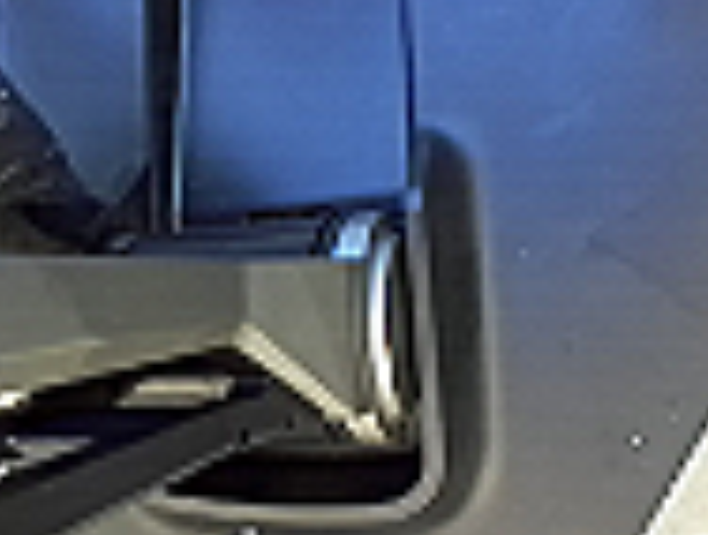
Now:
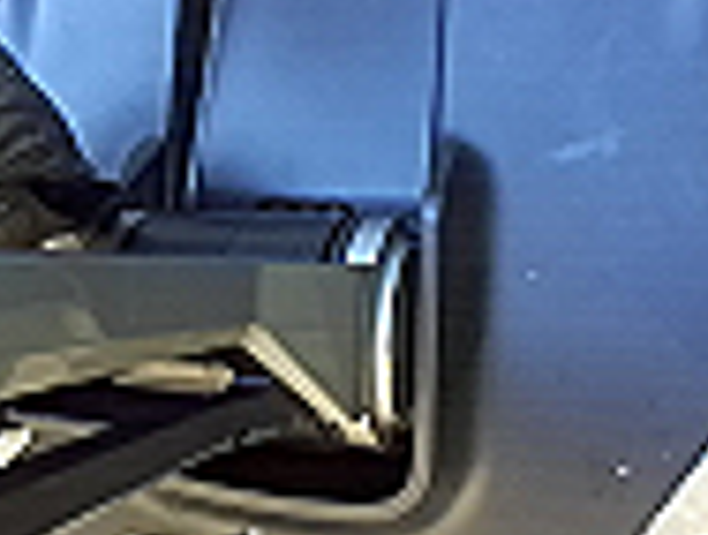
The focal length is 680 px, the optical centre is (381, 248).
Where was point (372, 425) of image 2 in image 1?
[380, 422]
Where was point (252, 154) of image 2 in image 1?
[234, 171]
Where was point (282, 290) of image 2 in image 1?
[270, 286]
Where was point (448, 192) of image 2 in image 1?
[428, 181]
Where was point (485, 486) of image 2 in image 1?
[501, 472]
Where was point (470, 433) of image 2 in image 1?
[478, 419]
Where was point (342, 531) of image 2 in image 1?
[362, 534]
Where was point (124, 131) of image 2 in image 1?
[104, 161]
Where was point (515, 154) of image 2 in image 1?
[491, 138]
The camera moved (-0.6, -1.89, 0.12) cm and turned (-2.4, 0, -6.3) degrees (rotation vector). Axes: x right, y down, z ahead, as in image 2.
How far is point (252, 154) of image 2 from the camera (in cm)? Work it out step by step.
In image 1: (234, 171)
Lens distortion: small
Without the rotation = (234, 171) rotated by (2.4, 0, 6.3) degrees = (244, 126)
Shift in y = 126 - 154 = -28 px
Pixels from centre = 126 - 248 = -122 px
Depth = (focal length × move down - pixels from centre × move ahead) / shift = (680 × (-1.89) - (-122) × 0.12) / (-28) = (-1285.2 - (-14.64)) / (-28) = -1270.56 / (-28) = 45.4 cm
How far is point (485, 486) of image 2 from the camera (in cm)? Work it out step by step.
In image 1: (501, 472)
Lens distortion: small
Without the rotation = (501, 472) rotated by (2.4, 0, 6.3) degrees = (476, 452)
Shift in y = 452 - 486 = -34 px
Pixels from centre = 452 - 248 = 204 px
Depth = (focal length × move down - pixels from centre × move ahead) / shift = (680 × (-1.89) - 204 × 0.12) / (-34) = (-1285.2 - 24.48) / (-34) = -1309.68 / (-34) = 38.5 cm
